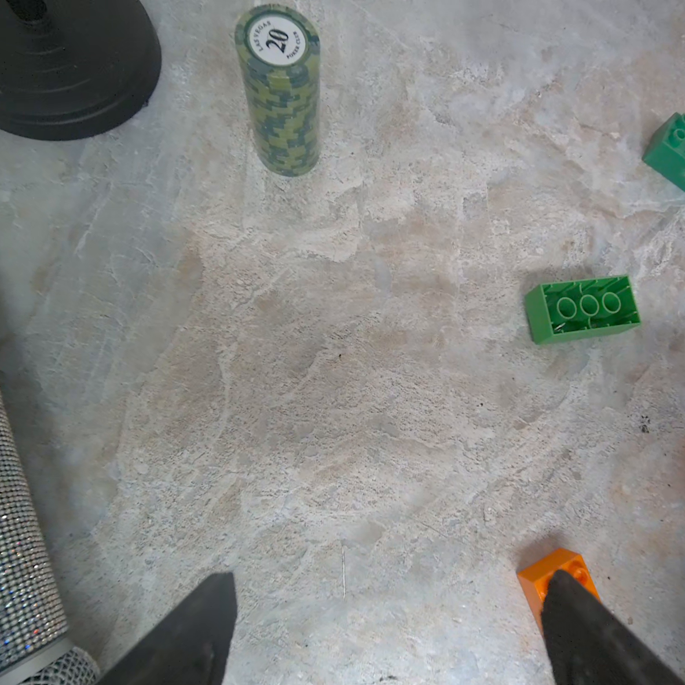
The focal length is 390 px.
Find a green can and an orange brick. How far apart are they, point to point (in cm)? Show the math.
Green can: at (275, 32), depth ≈ 18.4 cm
Orange brick: at (530, 580), depth ≈ 20.3 cm
Offset in the image plane ≈ 28.3 cm
Depth offset = 20.3 - 18.4 = 1.9 cm
Total distance = √(offset in the image plane² + depth offset²) = √(28.3² + 1.9²) = 28.4 cm
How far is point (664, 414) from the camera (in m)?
0.253
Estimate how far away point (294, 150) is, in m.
0.223
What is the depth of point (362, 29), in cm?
27.5
